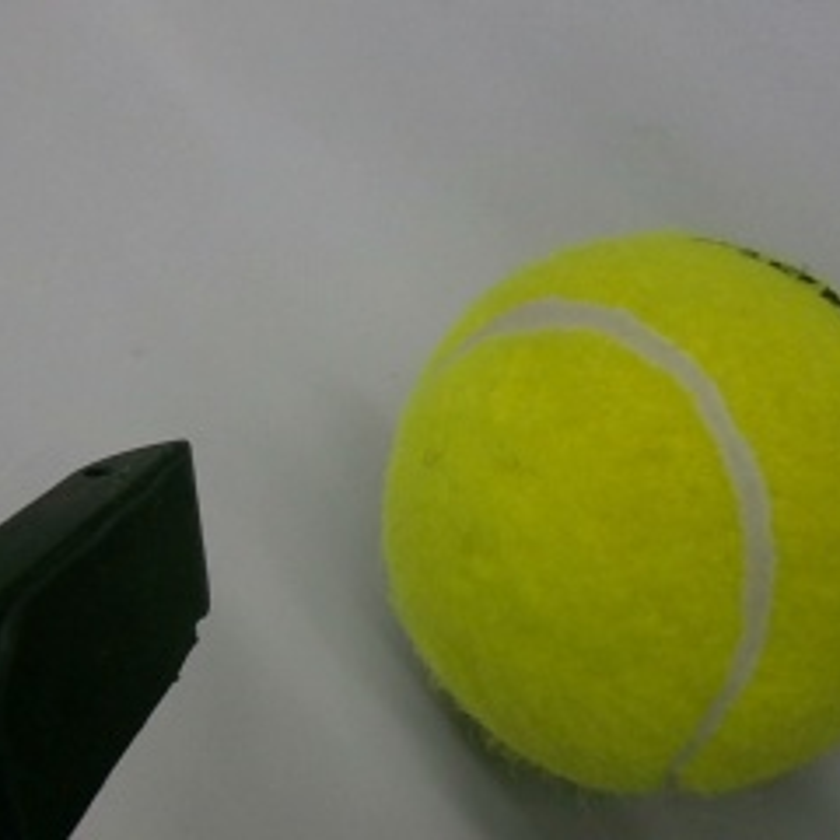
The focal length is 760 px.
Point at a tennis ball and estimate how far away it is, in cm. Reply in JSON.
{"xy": [663, 488], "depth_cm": 6.6}
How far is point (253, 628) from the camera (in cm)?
12.9
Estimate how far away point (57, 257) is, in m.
0.151
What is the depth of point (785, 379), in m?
0.069
